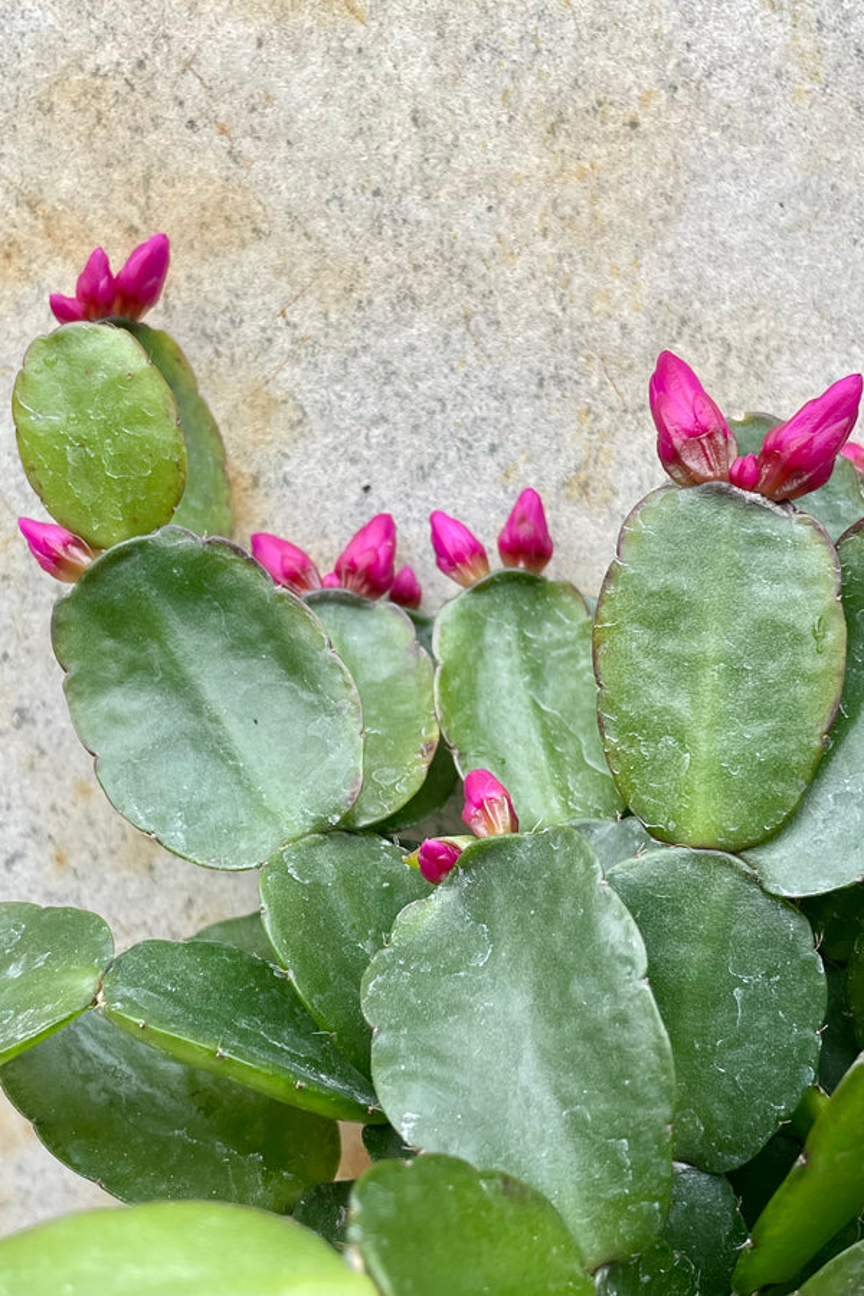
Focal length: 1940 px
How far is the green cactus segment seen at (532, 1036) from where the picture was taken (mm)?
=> 229 mm
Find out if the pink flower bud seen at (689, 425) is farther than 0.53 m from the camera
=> Nope
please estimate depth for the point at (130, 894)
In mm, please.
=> 302 mm
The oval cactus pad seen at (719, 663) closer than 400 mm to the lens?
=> Yep
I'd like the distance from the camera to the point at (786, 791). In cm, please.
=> 23.9 cm
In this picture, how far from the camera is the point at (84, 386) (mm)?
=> 275 mm
